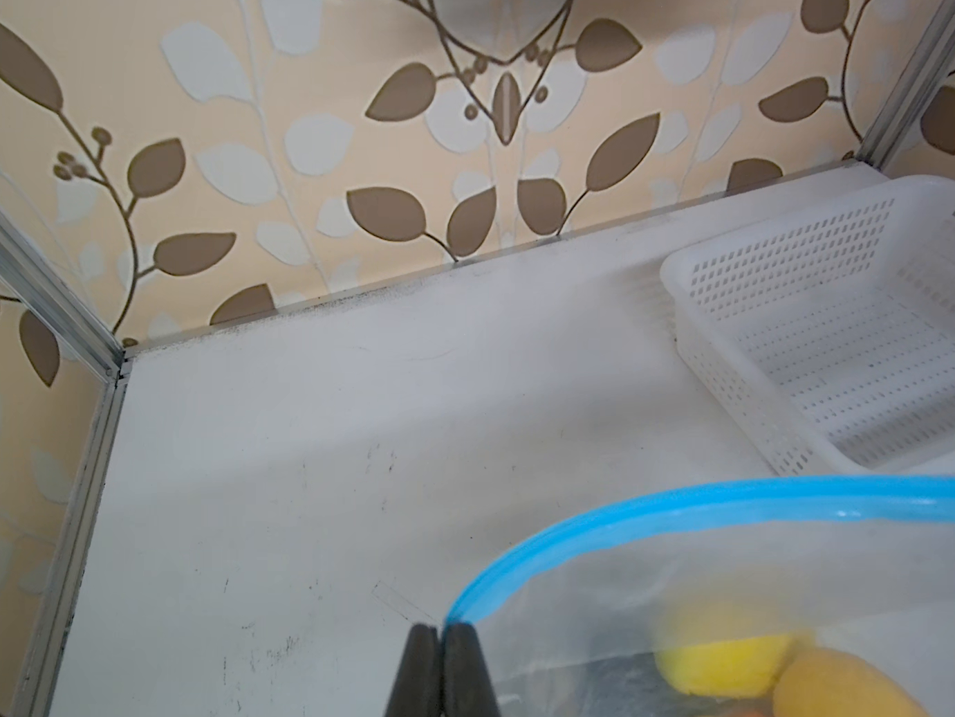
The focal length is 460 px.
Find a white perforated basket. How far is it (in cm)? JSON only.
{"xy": [858, 333], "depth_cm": 51.1}
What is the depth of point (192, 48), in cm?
45.4
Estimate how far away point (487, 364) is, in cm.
55.6
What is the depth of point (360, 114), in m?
0.53
